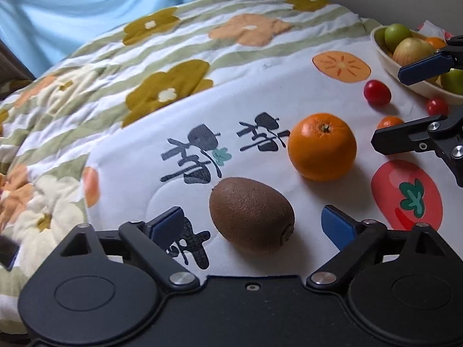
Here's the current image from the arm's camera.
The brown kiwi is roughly 6cm across.
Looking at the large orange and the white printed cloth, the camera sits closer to the large orange.
